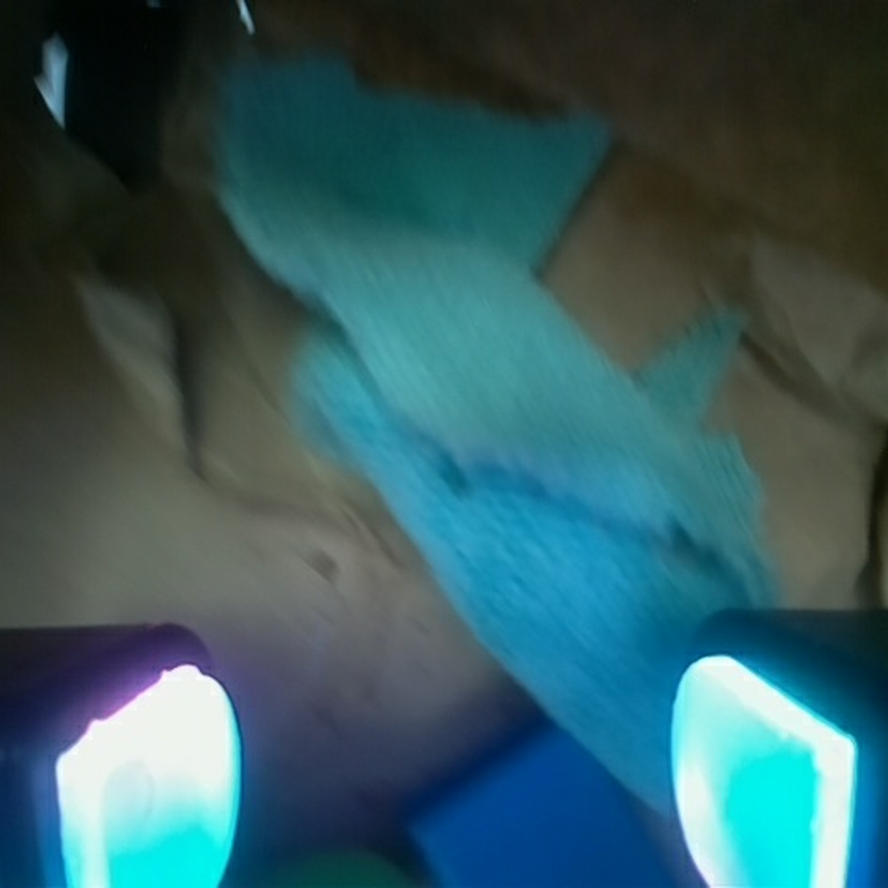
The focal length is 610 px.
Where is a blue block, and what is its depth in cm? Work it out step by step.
Position in the image: (518, 814)
Endpoints: (426, 807), (641, 807)
Size in the image = 641 − 426 = 215 px
True size ≈ 3.3 cm
Distance = focal length × true size / size in the image = 610 × 3.3 / 215 = 9.4 cm
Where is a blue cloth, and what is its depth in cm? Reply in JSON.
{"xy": [500, 463], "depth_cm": 7.7}
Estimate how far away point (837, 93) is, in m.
0.08
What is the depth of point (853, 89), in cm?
8.1
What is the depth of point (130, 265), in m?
0.10
